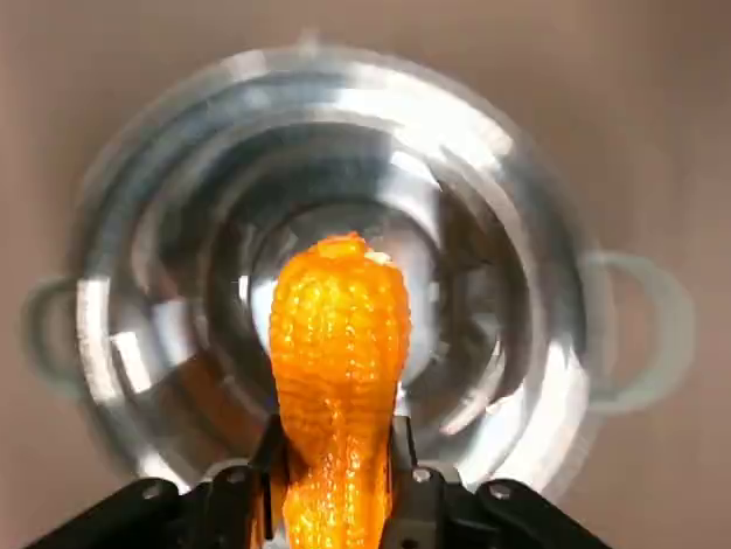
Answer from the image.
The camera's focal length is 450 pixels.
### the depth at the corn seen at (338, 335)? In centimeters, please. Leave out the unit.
12.6

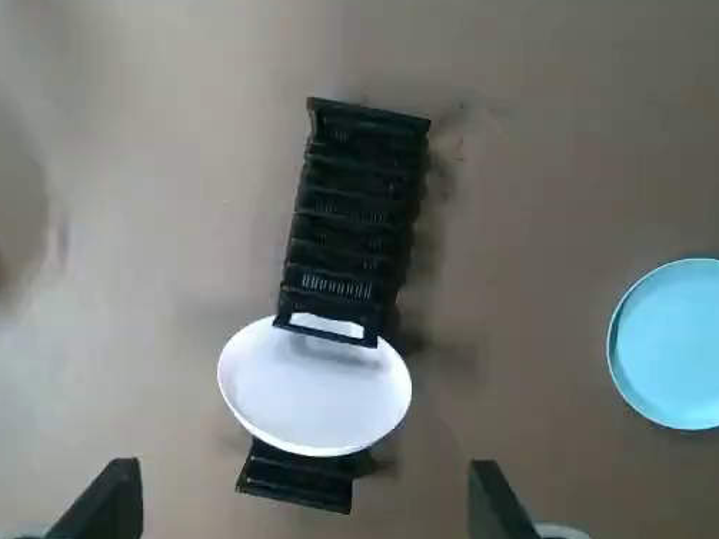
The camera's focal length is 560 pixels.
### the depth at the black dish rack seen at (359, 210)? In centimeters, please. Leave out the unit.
57.4

